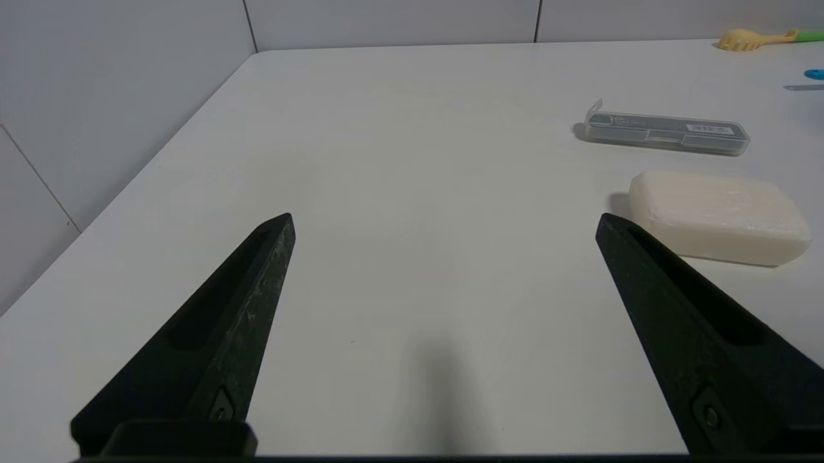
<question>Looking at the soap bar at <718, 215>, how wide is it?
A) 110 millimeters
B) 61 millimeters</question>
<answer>B</answer>
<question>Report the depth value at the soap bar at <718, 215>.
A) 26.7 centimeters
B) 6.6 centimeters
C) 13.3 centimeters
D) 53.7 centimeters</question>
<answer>A</answer>
